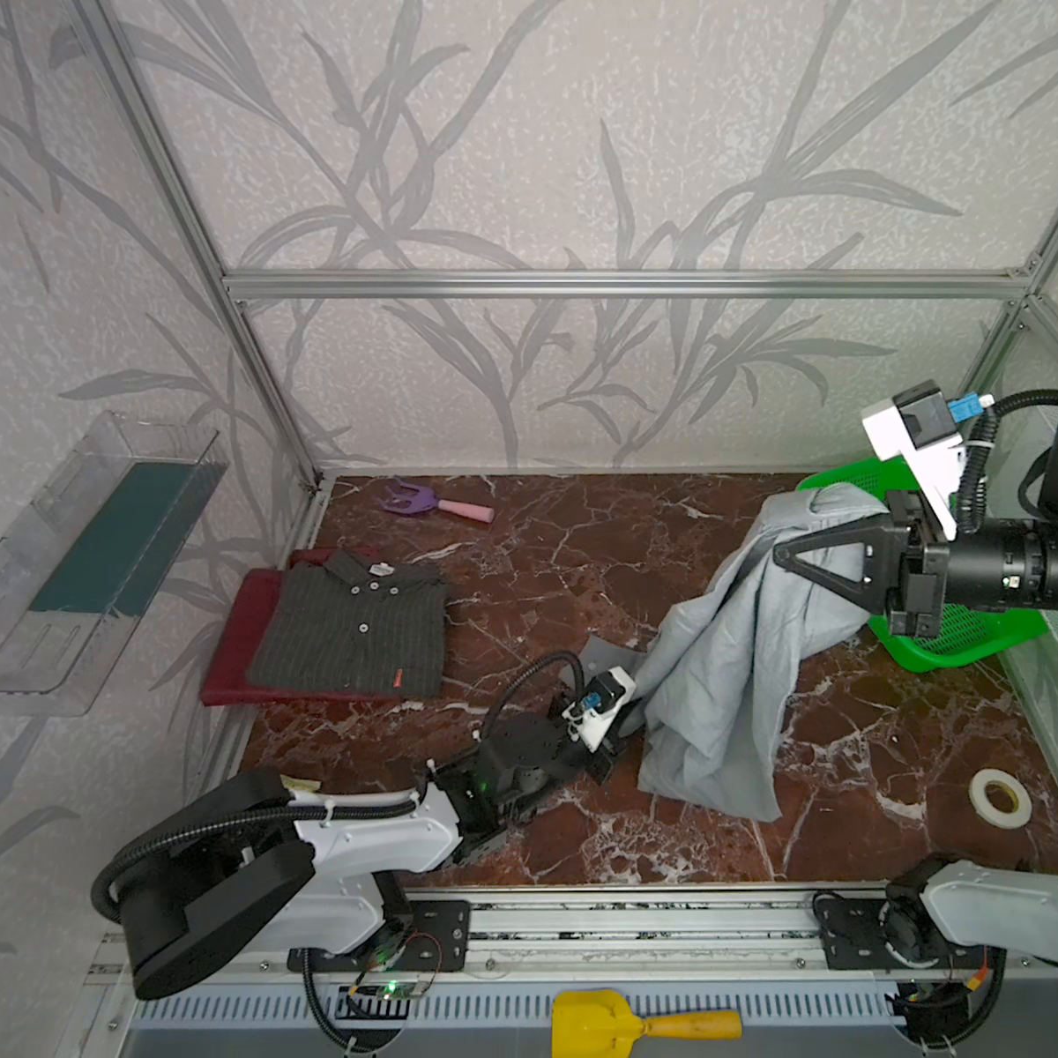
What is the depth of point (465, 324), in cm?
105.1
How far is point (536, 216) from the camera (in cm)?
91.7
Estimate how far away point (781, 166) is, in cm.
87.0
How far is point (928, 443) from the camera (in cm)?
39.1
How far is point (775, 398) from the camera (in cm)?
117.2
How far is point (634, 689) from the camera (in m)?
0.691
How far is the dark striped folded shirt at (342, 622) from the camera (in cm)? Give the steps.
Edges: (261, 611), (424, 632)
True size ≈ 23.6 cm
Size in pixels = √((424 − 261)² + (632 − 611)²) = 164 px
Focal length ≈ 650 px
Distance = focal length × true size ÷ size in pixels = 650 × 23.6 ÷ 164 = 93.5 cm
